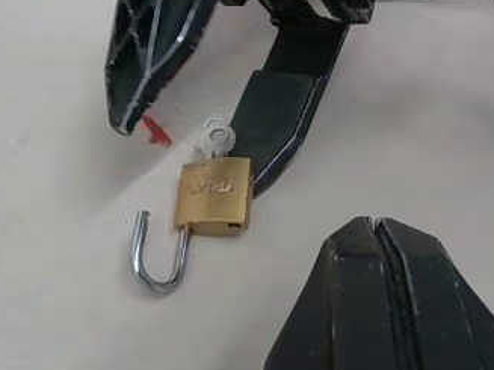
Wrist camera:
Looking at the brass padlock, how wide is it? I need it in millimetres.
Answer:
23 millimeters
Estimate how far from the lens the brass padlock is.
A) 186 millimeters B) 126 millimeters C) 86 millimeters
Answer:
A
